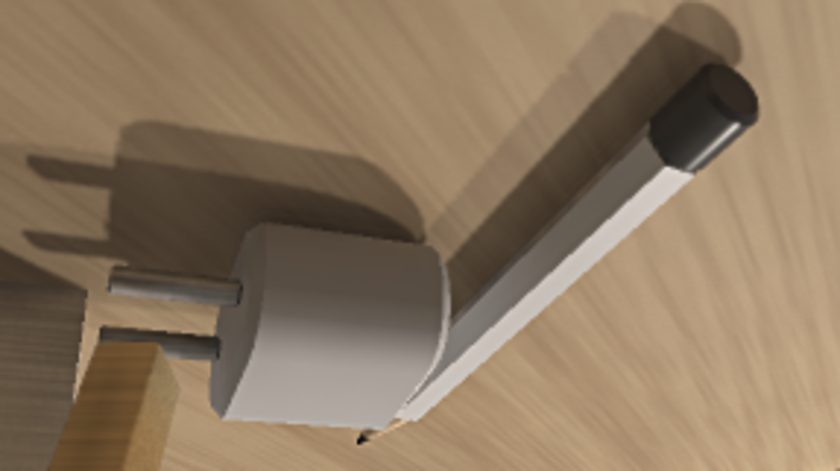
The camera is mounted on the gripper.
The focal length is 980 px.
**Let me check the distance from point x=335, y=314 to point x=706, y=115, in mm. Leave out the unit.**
61

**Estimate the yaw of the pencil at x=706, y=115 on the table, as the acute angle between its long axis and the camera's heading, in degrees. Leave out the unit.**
28

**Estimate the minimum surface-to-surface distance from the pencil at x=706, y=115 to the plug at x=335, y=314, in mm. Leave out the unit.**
8

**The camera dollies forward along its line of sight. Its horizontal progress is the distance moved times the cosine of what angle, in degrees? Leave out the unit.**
34

